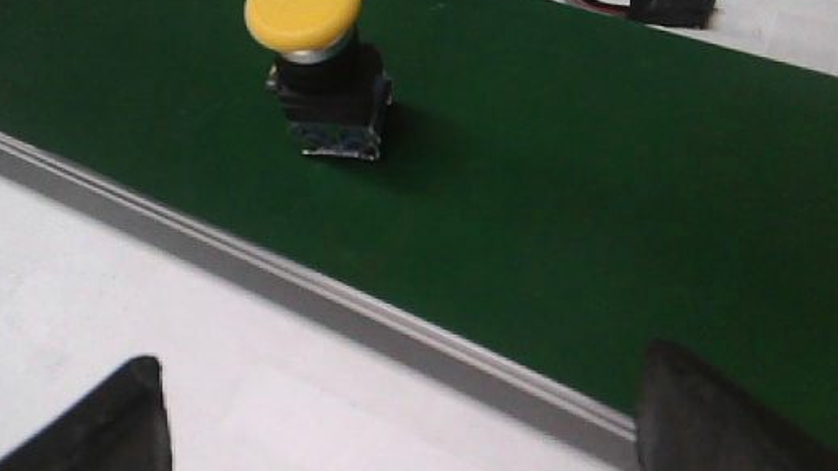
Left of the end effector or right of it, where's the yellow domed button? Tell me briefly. Going by the photo, left.
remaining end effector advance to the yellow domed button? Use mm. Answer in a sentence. The yellow domed button is 147 millimetres ahead.
